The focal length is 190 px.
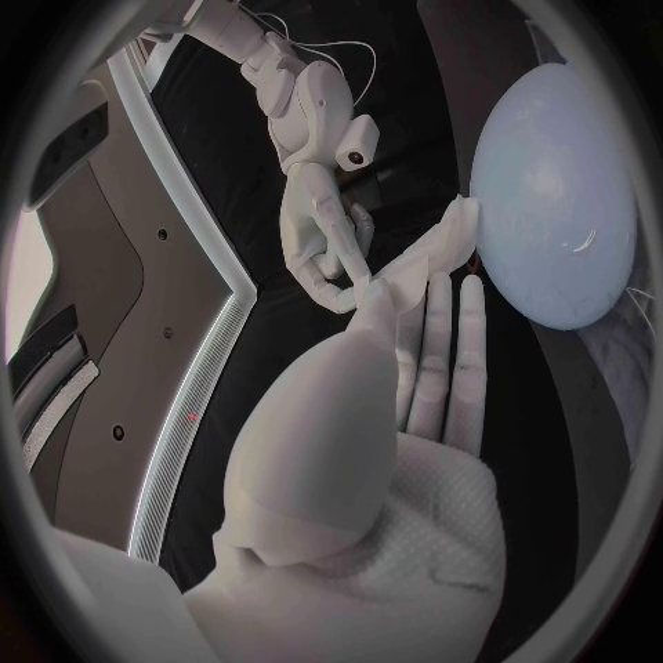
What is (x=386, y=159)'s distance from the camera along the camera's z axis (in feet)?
2.77

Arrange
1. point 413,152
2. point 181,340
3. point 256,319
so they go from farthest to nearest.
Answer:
point 256,319
point 181,340
point 413,152

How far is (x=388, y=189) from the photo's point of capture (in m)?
0.95

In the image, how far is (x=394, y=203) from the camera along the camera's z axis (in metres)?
0.98

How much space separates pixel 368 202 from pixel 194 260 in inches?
49.39

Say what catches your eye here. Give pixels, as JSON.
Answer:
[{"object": "pale blue balloon", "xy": [553, 195]}, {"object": "white sheet face mask", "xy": [421, 264]}]

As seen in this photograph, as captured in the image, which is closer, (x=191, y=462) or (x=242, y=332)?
(x=191, y=462)

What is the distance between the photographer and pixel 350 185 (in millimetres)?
1003

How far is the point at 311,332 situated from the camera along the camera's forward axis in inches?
38.87

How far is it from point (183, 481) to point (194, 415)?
0.36m

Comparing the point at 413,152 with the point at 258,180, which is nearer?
the point at 413,152

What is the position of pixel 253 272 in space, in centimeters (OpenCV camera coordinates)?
(-71.3, -42.5, 155.2)

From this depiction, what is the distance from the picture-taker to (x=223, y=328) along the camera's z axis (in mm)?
1295

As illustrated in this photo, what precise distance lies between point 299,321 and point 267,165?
815 millimetres

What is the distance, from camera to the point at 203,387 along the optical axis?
1.09 m

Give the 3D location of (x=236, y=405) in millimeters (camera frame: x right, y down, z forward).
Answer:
(-551, 330, 958)

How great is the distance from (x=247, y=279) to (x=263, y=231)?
0.43 meters

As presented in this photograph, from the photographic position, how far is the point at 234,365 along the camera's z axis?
1.19 metres
